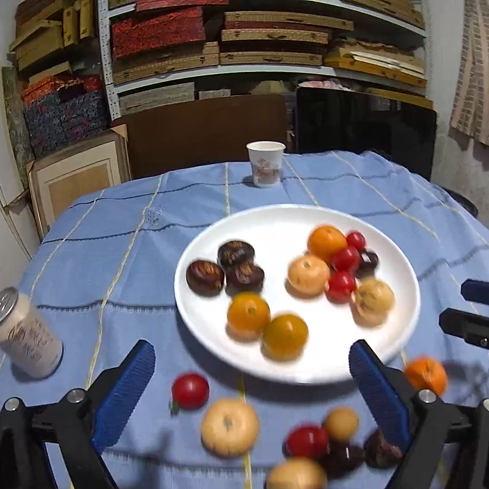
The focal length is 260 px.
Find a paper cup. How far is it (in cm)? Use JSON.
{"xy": [265, 164], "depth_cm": 45.0}
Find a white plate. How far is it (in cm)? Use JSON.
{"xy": [276, 226], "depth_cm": 34.4}
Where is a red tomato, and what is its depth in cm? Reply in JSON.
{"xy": [190, 391], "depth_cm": 17.7}
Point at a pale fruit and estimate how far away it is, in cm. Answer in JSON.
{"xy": [373, 297], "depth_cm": 21.0}
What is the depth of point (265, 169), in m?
0.459
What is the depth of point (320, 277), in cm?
24.9
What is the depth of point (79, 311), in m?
0.265
